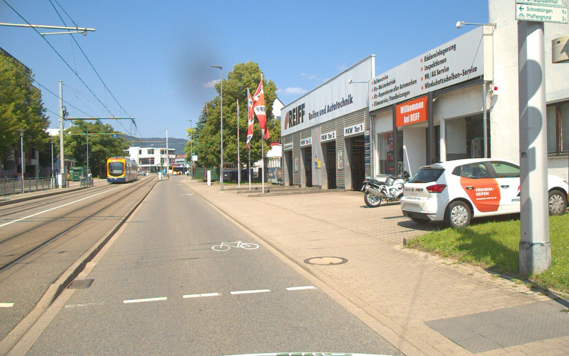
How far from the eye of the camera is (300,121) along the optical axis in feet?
123

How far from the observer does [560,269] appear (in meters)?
5.97

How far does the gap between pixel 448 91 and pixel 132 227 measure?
1192cm

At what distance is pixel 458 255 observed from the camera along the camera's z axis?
774cm

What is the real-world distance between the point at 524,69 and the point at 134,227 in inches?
452

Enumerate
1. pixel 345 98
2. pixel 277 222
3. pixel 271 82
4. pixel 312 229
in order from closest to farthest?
pixel 312 229, pixel 277 222, pixel 345 98, pixel 271 82

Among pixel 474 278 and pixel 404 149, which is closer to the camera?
pixel 474 278

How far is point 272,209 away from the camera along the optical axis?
59.4ft

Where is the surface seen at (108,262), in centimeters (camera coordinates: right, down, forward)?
(-325, 150, 859)

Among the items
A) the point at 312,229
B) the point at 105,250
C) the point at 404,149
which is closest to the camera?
the point at 105,250

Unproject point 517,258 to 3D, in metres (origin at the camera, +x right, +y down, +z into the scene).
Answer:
(3.29, 1.14, 6.89)

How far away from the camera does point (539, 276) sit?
19.9 feet

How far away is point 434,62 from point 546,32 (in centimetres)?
1266

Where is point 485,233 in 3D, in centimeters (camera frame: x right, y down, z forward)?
(348, 99, 850)

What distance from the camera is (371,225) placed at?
40.0ft

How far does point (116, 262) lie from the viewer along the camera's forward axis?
28.7ft

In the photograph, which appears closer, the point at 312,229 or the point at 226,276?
the point at 226,276

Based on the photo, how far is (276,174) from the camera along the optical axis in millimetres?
47360

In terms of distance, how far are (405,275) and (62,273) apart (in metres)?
5.03

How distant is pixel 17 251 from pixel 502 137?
13.6 meters

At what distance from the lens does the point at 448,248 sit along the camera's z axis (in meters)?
8.07

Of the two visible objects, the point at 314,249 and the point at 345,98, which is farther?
the point at 345,98

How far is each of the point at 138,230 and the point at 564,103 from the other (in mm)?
12306
